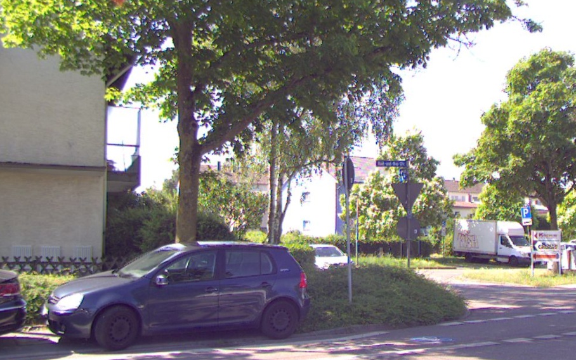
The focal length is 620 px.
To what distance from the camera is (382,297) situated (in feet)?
38.5

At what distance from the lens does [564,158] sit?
30715 mm

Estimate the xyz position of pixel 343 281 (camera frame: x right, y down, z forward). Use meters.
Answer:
(1.19, 2.09, 13.24)

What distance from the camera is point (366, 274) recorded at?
13.5 metres

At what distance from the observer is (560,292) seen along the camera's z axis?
55.2ft

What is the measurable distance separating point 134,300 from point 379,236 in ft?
141

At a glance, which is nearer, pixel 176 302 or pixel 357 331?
pixel 176 302

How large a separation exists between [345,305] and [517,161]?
17423mm

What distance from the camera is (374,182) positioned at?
4496 centimetres

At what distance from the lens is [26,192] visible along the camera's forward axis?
17549 mm

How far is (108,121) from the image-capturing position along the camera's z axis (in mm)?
19495

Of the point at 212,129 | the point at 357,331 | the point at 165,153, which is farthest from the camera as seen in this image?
the point at 165,153

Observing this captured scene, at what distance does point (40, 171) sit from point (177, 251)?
9780mm

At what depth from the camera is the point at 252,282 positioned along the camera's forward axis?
9.77 meters

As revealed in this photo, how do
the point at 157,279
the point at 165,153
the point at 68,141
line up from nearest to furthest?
1. the point at 157,279
2. the point at 165,153
3. the point at 68,141

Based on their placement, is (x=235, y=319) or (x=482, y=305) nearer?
(x=235, y=319)

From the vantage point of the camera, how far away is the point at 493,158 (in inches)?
1078

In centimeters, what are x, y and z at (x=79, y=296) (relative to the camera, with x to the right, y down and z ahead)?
(-289, 156, 872)

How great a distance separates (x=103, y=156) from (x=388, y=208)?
88.3ft

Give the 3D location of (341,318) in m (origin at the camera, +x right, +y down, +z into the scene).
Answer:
(0.95, 2.36, 10.89)

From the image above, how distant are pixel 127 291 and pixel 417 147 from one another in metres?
38.4

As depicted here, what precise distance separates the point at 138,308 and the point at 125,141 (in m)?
11.4

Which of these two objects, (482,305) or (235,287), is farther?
(482,305)
